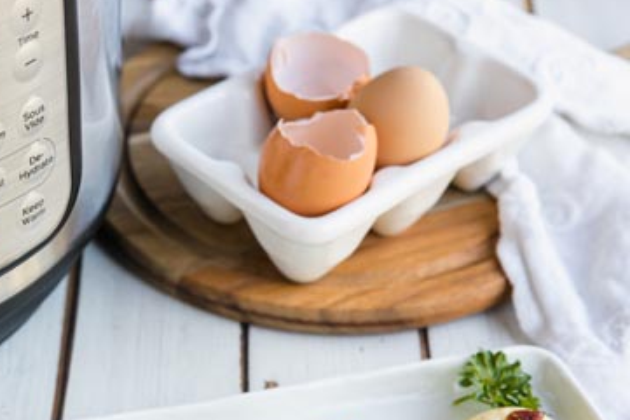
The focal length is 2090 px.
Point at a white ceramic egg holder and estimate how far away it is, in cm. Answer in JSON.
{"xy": [397, 190], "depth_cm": 80.8}
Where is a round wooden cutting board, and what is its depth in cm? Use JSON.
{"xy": [248, 274], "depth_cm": 83.9}
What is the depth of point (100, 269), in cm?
86.1
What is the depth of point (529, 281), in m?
0.821
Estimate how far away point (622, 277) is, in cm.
81.9
